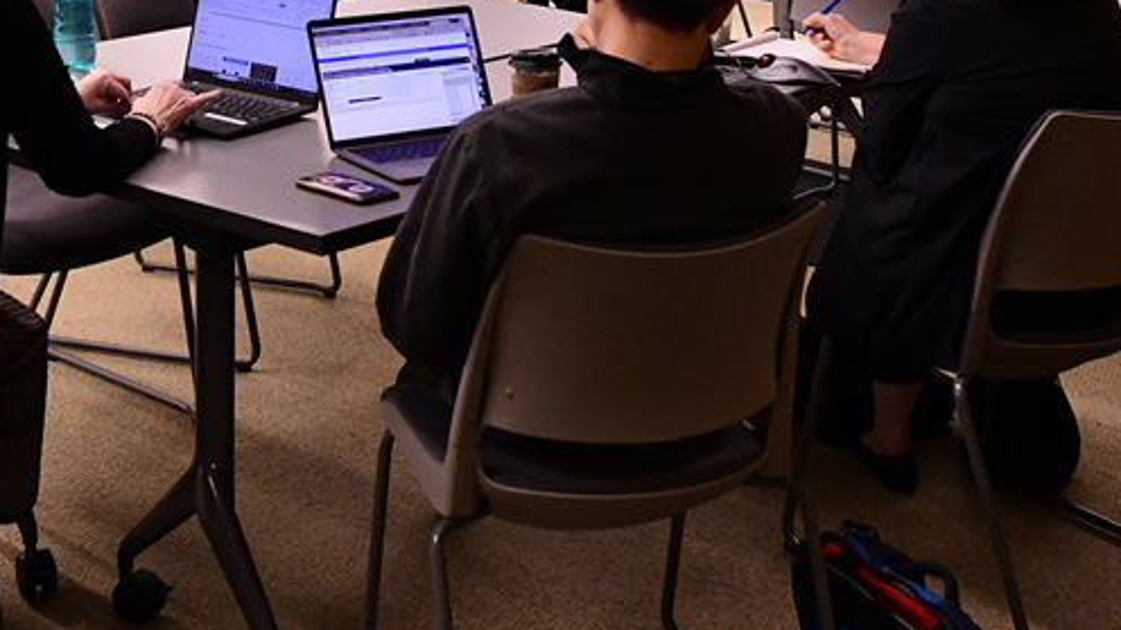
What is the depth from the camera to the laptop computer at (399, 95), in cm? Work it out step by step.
Opposite edges: (320, 95), (490, 95)
Physical size across the view: about 27.1 cm
Size in the image = 490 - 320 = 170 px
Focal length: about 1910 px
Depth = focal length * physical size / size in the image = 1910 * 27.1 / 170 = 304.5 cm
